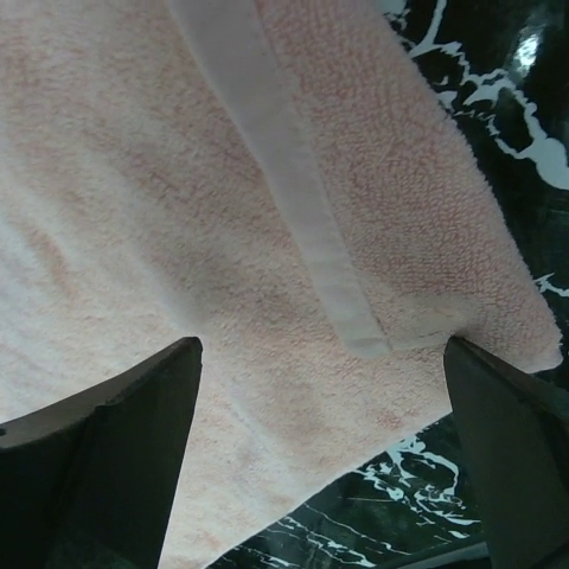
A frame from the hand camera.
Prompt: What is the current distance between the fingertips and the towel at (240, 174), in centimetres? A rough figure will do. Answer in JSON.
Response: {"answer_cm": 6}

